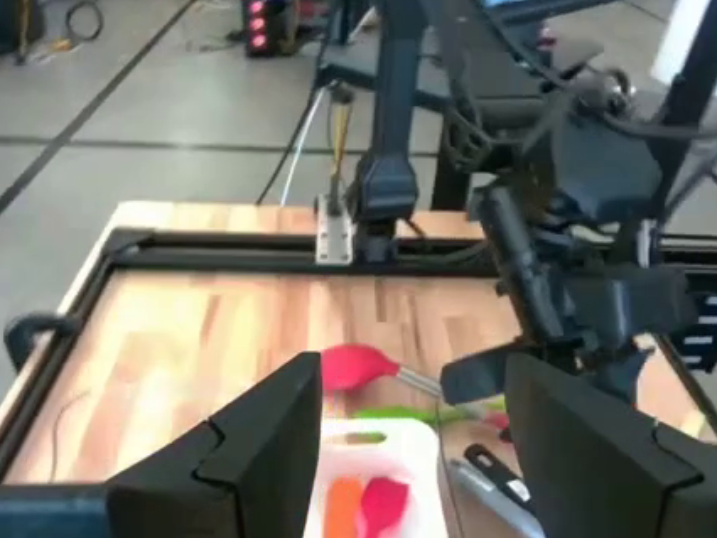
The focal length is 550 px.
Distance of pixel column 436, row 199 from the lens?
Roughly 110.7 centimetres
Does pixel column 675, row 240 fall at a range of less than 100 centimetres from the camera?
Yes
In terms of depth, which comes first from the camera: pixel column 380, row 402 or pixel column 216, row 123?
Pixel column 380, row 402
Give me the range from the camera to pixel column 289, row 464.
Roughly 7.8 centimetres
Depth of pixel column 601, row 493 from the viewer?
Roughly 7.1 centimetres
So how far away from us is pixel column 576, row 496 in this picture?
Roughly 7.8 centimetres
